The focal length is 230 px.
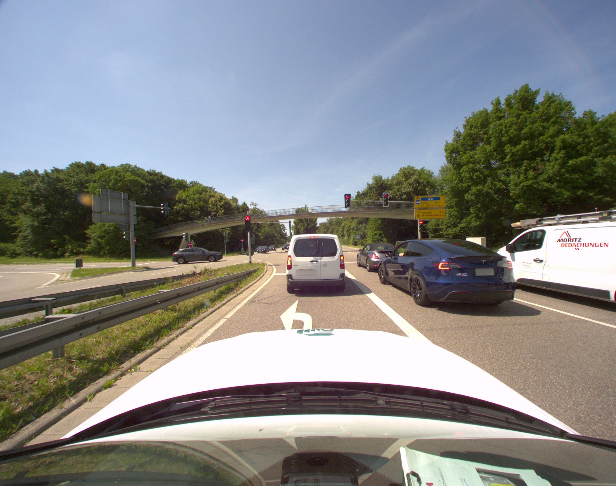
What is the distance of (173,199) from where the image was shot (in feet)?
170

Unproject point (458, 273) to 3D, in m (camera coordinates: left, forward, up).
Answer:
(-3.01, 4.76, -0.65)

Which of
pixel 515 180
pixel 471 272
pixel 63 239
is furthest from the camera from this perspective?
pixel 63 239

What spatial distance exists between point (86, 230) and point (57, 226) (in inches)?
174

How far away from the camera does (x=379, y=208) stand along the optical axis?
133 ft

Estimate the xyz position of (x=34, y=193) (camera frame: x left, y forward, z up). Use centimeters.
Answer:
(5478, 4547, 934)

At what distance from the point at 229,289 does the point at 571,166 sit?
23275mm

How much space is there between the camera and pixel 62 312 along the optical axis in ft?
16.8

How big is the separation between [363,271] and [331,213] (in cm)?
2524

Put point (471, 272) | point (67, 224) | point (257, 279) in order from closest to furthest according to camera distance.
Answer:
point (471, 272)
point (257, 279)
point (67, 224)

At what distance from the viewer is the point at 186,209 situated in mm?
51012

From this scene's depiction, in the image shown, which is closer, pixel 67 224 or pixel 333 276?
pixel 333 276

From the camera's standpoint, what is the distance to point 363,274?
10747 millimetres

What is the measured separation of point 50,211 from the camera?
45.6 metres

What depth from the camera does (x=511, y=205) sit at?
19.9 meters

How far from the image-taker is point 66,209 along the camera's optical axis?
46821mm

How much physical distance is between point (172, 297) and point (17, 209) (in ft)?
262

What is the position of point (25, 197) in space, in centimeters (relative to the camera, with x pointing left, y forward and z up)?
(6588, 5288, 1000)

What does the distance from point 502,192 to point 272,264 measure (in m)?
21.9

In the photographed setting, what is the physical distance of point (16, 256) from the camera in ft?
154

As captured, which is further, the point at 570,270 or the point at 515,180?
the point at 515,180

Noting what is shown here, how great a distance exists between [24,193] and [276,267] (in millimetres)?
66143
